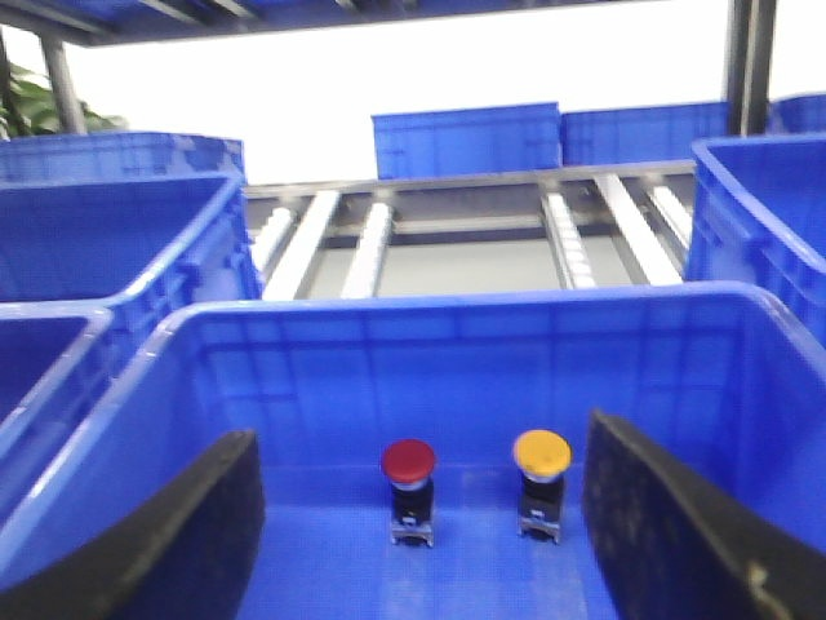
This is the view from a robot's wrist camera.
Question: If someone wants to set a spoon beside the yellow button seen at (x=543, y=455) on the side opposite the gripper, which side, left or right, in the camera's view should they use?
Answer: Right

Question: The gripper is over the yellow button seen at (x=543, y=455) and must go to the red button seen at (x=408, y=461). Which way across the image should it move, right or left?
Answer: Left

